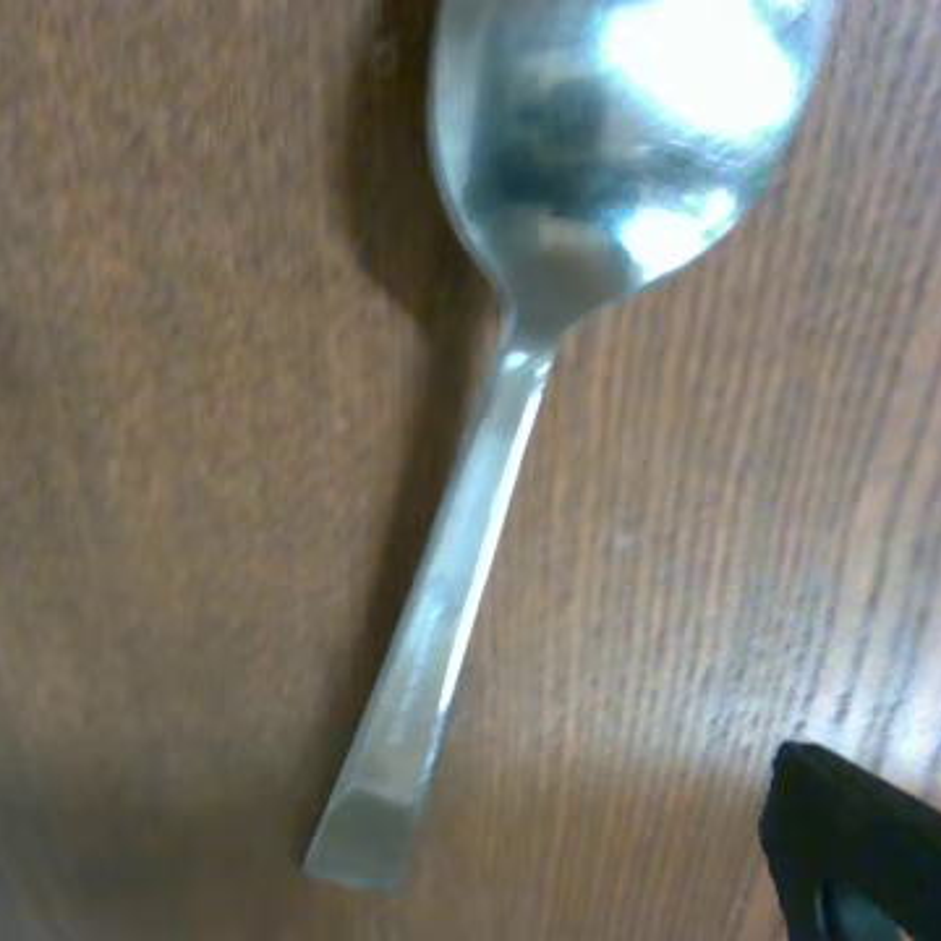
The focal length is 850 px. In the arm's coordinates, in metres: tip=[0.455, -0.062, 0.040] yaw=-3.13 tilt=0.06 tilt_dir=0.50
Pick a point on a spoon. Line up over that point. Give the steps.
Spoon: pixel (612, 103)
Where the gripper would land: (380, 551)
Gap right in the image: about 0.026 m
Gap up in the image: about 0.069 m
Image right, in the arm's axes = (cos(yaw), sin(yaw)) = (cos(-3.13), sin(-3.13)) = (-1.000, -0.012)
Image up, in the arm's axes = (-sin(yaw), cos(yaw)) = (0.012, -1.000)
Move = gap right * image right + gap up * image up = 0.026 * (-1.000, -0.012) + 0.069 * (0.012, -1.000) = (-0.025, -0.069) m
Goal = tip + move = (0.455, -0.062) + (-0.025, -0.069) = (0.430, -0.131) m
Distance to move = sqrt((-0.025)^2 + (-0.069)^2) = 0.073 m
Lined up before moving (within 0.02 m)? 0.073 >= 0.02, so no
